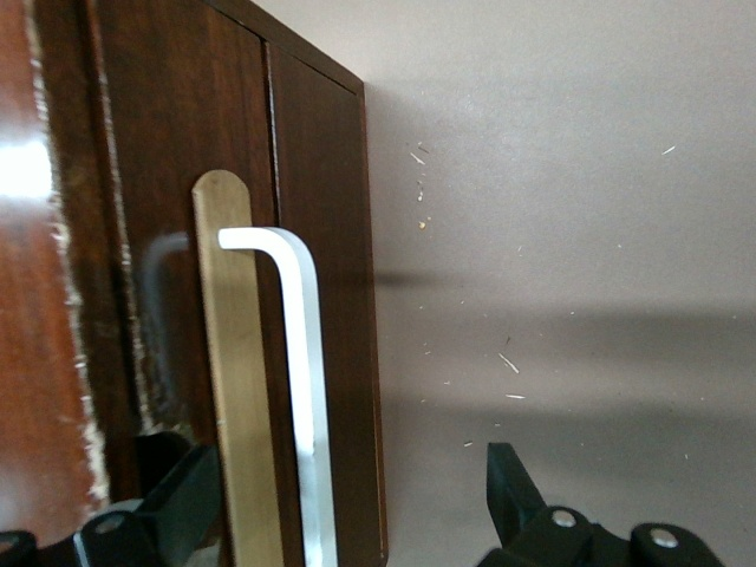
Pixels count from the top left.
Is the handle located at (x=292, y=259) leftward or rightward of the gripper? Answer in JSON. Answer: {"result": "left"}
